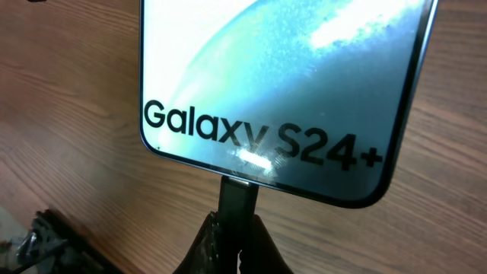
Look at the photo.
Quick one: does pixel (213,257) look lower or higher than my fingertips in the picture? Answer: lower
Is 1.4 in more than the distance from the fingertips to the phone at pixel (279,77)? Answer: no
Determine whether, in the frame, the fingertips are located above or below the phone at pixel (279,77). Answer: below
